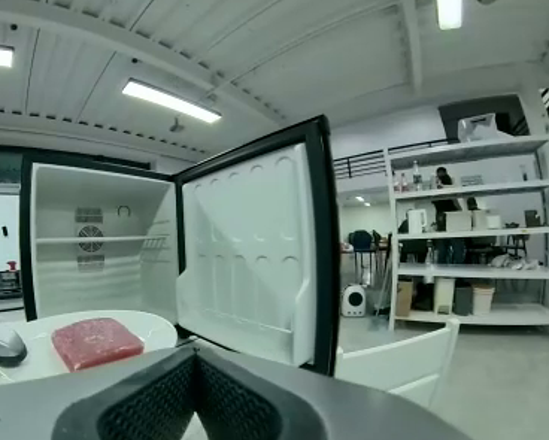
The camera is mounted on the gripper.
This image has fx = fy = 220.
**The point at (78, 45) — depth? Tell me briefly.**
Relative to the camera, the point at (78, 45) sits at a depth of 48.8 in.

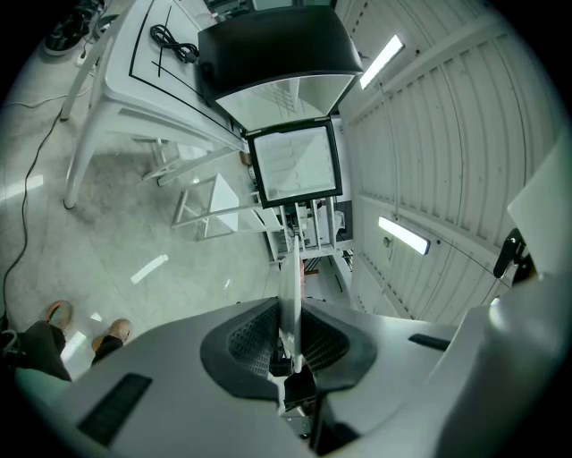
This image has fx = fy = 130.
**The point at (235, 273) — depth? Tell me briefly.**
Relative to the camera, the point at (235, 273) sits at a depth of 70.8 in.

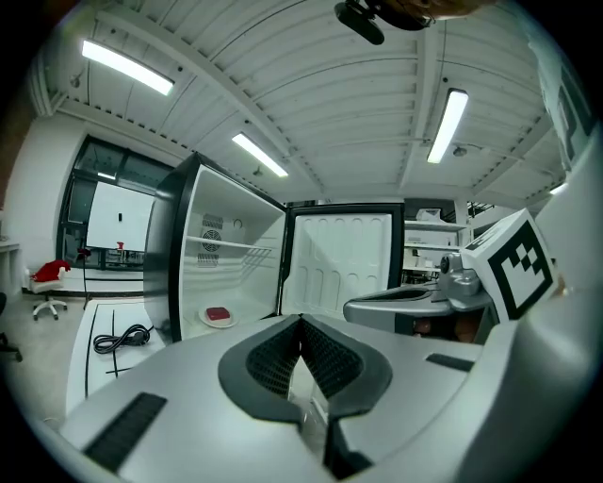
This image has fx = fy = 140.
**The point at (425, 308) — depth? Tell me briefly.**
Relative to the camera, the point at (425, 308) sits at a depth of 3.2 in.

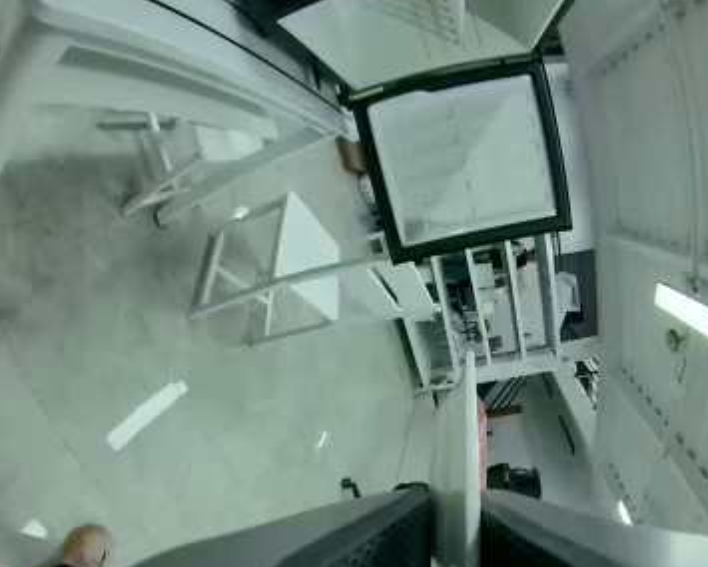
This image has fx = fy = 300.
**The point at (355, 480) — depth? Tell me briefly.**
Relative to the camera, the point at (355, 480) sits at a depth of 69.1 in.

